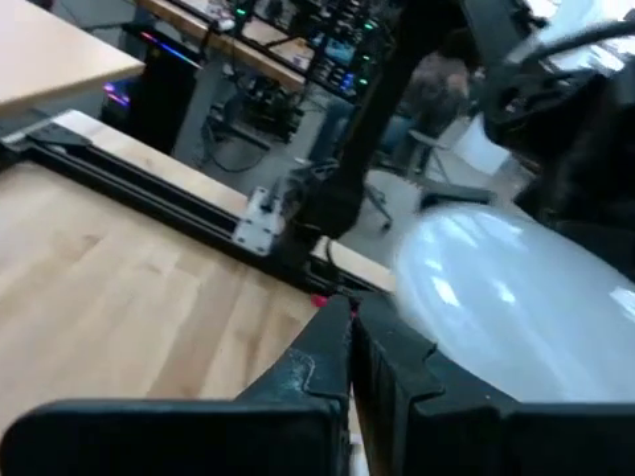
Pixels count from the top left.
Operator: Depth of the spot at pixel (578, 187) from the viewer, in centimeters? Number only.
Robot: 19.6
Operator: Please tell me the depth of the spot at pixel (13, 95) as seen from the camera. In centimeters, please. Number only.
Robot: 68.5
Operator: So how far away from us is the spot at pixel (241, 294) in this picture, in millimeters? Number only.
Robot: 541
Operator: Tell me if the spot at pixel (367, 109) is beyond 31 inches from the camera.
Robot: No.
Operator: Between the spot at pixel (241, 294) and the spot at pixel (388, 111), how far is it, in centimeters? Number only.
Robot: 28.6
